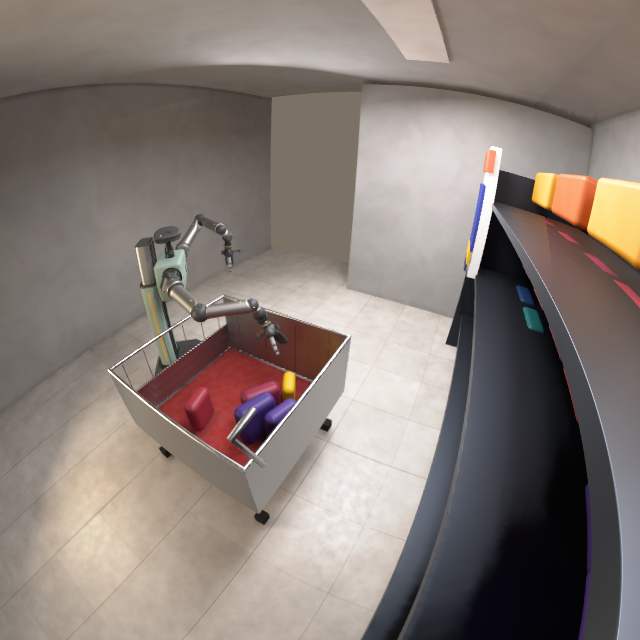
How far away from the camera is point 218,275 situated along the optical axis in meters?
4.088

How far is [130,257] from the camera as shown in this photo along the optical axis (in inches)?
106.82

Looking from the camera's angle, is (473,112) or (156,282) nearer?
(156,282)

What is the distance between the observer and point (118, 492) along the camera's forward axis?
53.14 inches

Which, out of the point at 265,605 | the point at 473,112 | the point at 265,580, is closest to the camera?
the point at 265,605

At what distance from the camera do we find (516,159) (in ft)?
7.189

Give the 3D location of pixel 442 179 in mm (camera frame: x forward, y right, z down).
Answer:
(2673, 1273, -1460)

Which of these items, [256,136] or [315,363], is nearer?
[315,363]

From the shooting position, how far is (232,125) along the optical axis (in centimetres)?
331.6

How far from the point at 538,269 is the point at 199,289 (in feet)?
12.375

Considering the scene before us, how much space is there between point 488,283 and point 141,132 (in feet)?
11.745

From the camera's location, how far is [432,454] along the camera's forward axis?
1.786 metres

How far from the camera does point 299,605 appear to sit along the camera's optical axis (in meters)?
0.968

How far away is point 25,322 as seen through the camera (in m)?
1.746

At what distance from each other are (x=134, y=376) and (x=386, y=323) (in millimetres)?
2587

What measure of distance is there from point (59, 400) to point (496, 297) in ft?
12.095

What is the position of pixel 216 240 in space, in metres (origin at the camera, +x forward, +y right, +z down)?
(3.860, -1.438, -1.104)

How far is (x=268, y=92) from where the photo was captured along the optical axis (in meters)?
3.281

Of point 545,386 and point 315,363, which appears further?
point 315,363

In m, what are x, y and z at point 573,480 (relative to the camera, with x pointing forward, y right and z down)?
(0.672, 0.903, 0.572)

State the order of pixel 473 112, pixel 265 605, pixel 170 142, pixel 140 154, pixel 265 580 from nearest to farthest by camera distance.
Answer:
pixel 265 605 < pixel 265 580 < pixel 473 112 < pixel 140 154 < pixel 170 142

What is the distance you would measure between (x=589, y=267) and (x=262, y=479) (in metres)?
1.465

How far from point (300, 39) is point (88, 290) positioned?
114.78 inches
